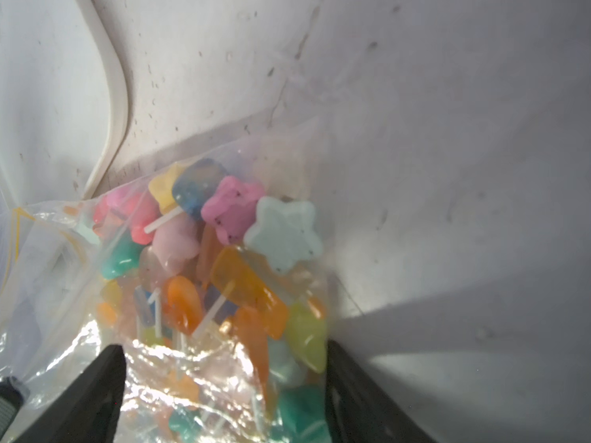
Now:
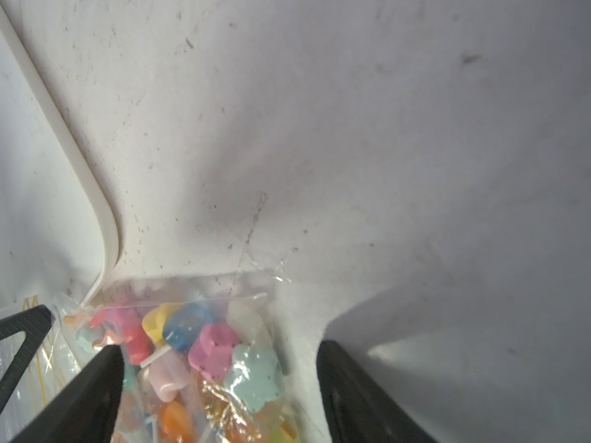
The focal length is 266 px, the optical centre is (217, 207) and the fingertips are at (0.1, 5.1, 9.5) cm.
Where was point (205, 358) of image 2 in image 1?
[222, 210]
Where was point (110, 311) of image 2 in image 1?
[113, 193]
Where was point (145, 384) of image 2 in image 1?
[149, 258]
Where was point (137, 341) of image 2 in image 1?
[141, 211]
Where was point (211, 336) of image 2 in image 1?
[232, 186]
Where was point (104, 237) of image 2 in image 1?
[112, 101]
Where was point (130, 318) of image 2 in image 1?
[134, 192]
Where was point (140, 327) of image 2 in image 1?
[146, 192]
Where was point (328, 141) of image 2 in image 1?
out of view
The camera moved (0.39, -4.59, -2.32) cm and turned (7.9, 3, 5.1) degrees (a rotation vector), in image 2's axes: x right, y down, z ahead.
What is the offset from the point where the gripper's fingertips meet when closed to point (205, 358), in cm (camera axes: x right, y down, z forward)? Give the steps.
Same point in image 1: (222, 210)
Lens distortion: small, but non-square pixels can throw off triangulation
Depth by eye ≈ 12.2 cm
Right of the camera ≈ -0.6 cm
Down from the camera ≈ 6.5 cm
From the fingertips = (right, down, depth) - fingertips = (-0.6, 6.5, 12.2) - (0.1, 5.1, 9.5) = (-0.7, 1.4, 2.7) cm
Between the fingers? no
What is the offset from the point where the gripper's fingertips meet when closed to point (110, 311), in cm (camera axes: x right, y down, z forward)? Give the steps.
Same point in image 1: (113, 193)
Lens distortion: small, but non-square pixels can throw off triangulation
Depth by eye ≈ 16.7 cm
Right of the camera ≈ -6.8 cm
Down from the camera ≈ 6.1 cm
From the fingertips = (right, down, depth) - fingertips = (-6.8, 6.1, 16.7) - (0.1, 5.1, 9.5) = (-6.9, 1.0, 7.2) cm
Between the fingers? no
